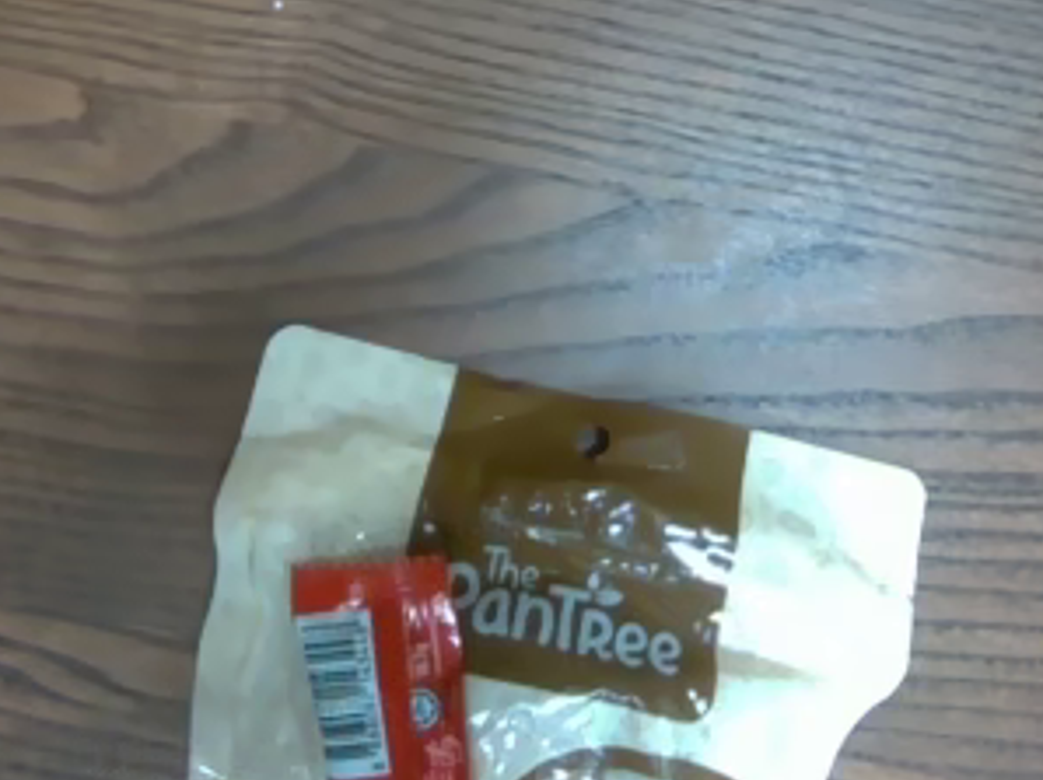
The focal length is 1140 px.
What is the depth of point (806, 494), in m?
0.26
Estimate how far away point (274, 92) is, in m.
0.27
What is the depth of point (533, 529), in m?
0.25
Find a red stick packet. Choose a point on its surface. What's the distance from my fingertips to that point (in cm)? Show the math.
Where the fingertips would meet: pixel (525, 653), depth ≈ 9.5 cm
Red stick packet: pixel (376, 620), depth ≈ 23.1 cm
Forward = object depth - fingertip depth = 23.1 - 9.5 = 13.6 cm
Right of the fingertips ≈ -3.2 cm
Down from the fingertips ≈ 4.1 cm
Distance = √(forward² + right² + down²) = √(13.6² + (-3.2)² + 4.1²) = 14.6 cm
